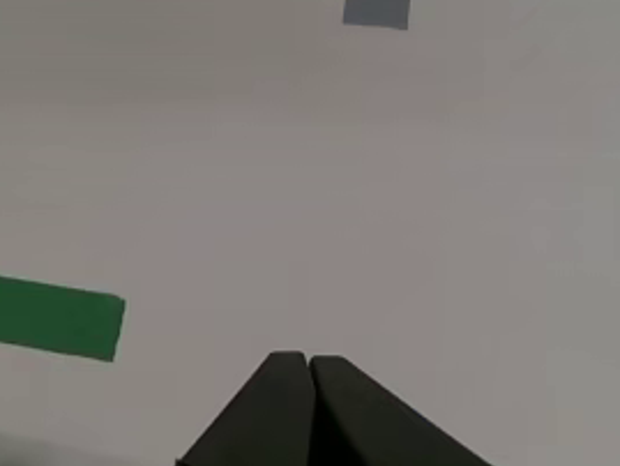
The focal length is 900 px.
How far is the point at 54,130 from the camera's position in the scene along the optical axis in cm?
35.9

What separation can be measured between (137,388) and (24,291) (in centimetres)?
6.1

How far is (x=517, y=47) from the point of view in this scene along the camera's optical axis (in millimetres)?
354

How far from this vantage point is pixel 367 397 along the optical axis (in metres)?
0.09

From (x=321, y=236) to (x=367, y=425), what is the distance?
0.26 meters

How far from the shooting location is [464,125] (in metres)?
0.35

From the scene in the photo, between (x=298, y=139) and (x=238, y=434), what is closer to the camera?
(x=238, y=434)

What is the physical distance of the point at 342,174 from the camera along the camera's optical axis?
1.141 feet

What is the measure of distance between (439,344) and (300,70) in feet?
0.39

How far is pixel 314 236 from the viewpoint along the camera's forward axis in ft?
1.13

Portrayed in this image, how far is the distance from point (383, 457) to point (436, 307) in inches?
10.29

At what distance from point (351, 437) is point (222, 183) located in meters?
0.27

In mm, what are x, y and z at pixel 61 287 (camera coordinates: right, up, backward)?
(-98, -21, -346)

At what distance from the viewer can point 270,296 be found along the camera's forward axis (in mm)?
340

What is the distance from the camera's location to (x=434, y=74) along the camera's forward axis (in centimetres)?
35.4

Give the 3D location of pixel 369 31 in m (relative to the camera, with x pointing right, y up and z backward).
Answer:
(0.023, 0.081, -0.359)

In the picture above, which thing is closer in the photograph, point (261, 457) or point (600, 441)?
point (261, 457)

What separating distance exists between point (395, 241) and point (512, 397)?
0.231ft

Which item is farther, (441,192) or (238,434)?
(441,192)

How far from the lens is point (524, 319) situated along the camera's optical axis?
1.090ft

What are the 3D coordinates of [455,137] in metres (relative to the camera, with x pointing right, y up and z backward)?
(0.055, 0.037, -0.348)
